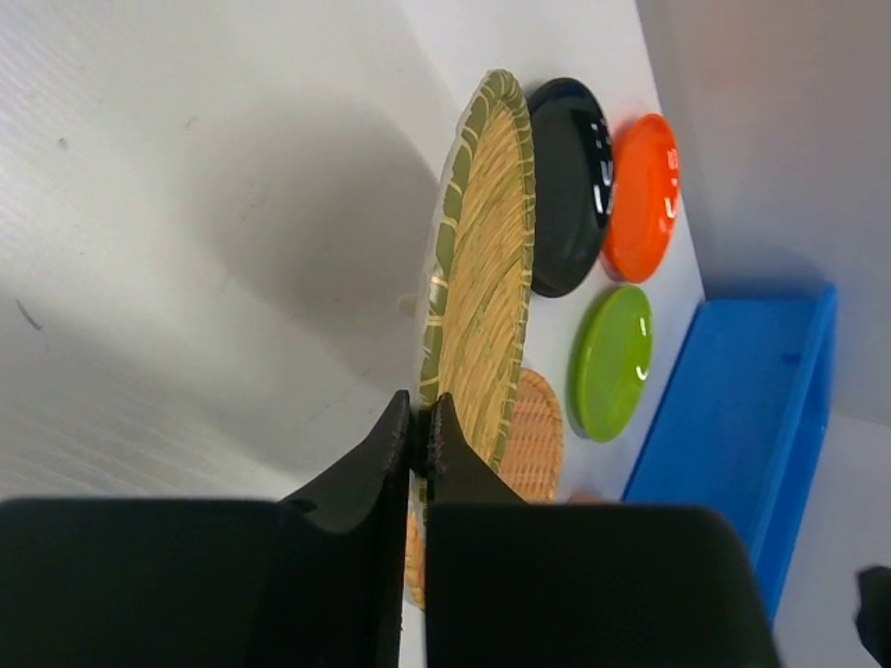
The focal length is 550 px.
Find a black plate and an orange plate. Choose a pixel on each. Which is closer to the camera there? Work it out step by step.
Black plate: at (571, 132), depth ≈ 39.5 cm
Orange plate: at (648, 166), depth ≈ 51.2 cm
Depths: 39.5 < 51.2
Closer: black plate
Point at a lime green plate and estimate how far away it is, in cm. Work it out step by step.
Pixel: (614, 354)
Edge pixels: (599, 440), (624, 287)
Span in pixels = √((624 − 599)² + (440 − 287)²) = 155 px
Actual span ≈ 14.4 cm
Distance from the camera = focal length × actual span / span in pixels = 550 × 14.4 / 155 = 51.1 cm
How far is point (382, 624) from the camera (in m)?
0.07
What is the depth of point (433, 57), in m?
0.29
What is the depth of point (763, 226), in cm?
61.9
